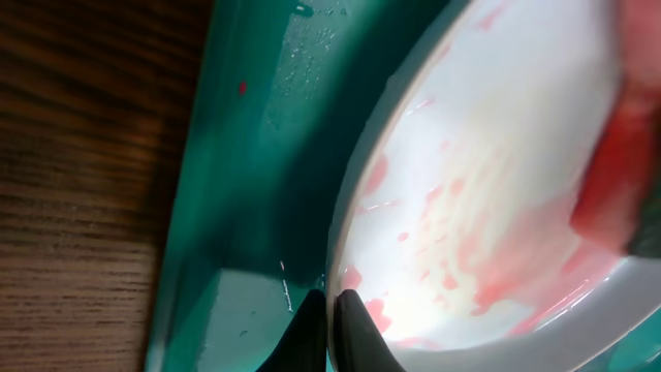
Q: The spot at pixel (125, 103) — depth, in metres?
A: 0.066 m
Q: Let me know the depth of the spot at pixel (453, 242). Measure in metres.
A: 0.107 m
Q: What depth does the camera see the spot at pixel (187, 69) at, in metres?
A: 0.067 m
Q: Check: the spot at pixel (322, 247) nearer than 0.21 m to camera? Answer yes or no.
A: Yes
